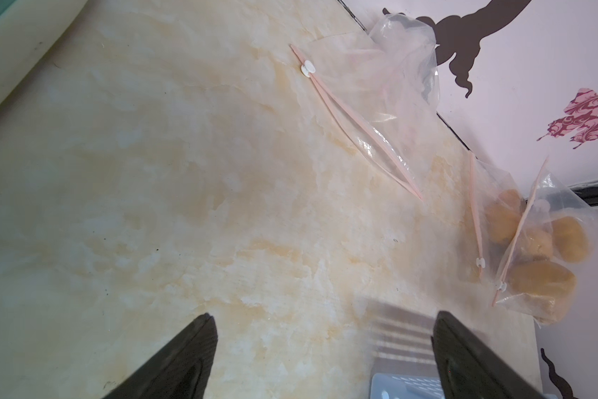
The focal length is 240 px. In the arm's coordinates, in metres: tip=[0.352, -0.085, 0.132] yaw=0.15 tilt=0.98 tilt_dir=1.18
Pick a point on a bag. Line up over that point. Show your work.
Bag: at (373, 75)
Going straight down, the gripper lands at: (229, 304)
Offset right in the picture ≈ 0.187 m
Offset up in the picture ≈ 0.305 m
Picture right, in the arm's axes = (cos(yaw), sin(yaw)) = (cos(0.15), sin(0.15)) = (0.989, 0.149)
Picture up, in the arm's axes = (-sin(yaw), cos(yaw)) = (-0.149, 0.989)
Move = offset right × picture right + offset up × picture up = 0.187 × (0.989, 0.149) + 0.305 × (-0.149, 0.989) = (0.139, 0.330) m
New position = tip + move = (0.352, -0.085) + (0.139, 0.330) = (0.491, 0.245) m
Length of the move = √(0.139² + 0.330²) = 0.358 m
Lined up before moving (within 0.02 m)? 0.358 ≥ 0.02, so no
